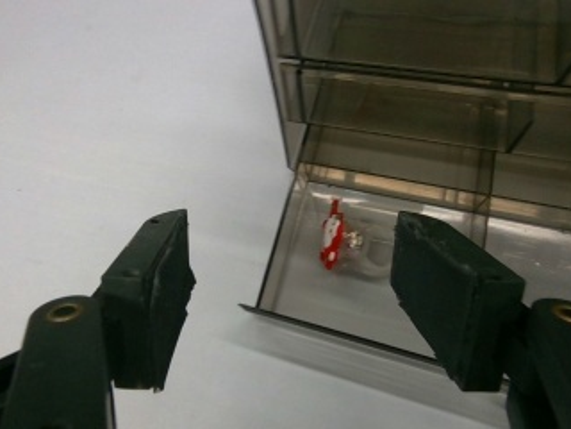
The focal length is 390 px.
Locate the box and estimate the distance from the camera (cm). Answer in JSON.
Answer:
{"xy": [436, 54], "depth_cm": 10.8}

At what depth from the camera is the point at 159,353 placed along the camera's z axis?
73mm

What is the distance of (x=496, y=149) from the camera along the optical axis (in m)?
0.136

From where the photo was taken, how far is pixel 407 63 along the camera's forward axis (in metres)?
0.113

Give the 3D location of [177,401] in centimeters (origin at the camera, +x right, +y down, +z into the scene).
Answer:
(-4.3, 7.5, 15.2)

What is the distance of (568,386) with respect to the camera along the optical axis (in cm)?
5.4

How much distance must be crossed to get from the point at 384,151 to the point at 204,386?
5.07 inches

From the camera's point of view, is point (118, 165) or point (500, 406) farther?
point (118, 165)

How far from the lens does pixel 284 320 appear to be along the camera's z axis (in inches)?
6.07

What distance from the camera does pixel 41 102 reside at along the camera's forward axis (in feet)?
0.748

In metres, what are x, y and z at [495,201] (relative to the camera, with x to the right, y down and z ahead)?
(0.087, -0.006, 0.169)

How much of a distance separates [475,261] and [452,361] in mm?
20

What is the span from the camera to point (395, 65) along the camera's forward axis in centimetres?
11.5

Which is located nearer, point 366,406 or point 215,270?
point 366,406

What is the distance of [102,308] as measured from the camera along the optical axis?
6.8cm

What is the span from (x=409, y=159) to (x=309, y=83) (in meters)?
0.071

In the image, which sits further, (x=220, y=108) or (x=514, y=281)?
(x=220, y=108)

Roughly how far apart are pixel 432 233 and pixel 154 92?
0.610ft

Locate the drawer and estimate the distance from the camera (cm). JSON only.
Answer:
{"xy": [282, 260], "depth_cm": 17.0}
